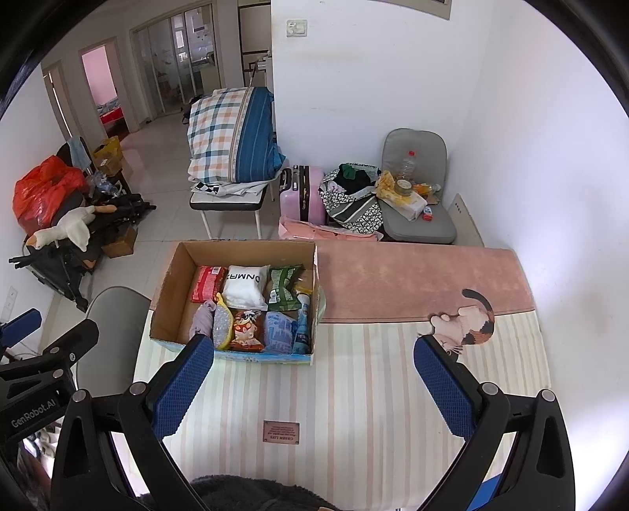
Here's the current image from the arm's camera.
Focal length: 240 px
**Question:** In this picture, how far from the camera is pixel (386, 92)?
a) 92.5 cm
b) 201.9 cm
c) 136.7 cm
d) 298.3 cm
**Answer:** a

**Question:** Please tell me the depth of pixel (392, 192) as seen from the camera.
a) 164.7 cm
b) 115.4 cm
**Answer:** b

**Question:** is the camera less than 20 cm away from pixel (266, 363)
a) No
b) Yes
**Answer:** a

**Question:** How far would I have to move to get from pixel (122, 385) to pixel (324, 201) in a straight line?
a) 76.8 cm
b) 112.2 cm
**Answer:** b

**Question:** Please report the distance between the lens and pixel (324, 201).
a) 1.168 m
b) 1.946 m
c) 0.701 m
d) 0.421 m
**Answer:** a

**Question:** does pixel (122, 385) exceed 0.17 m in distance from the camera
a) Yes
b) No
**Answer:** a

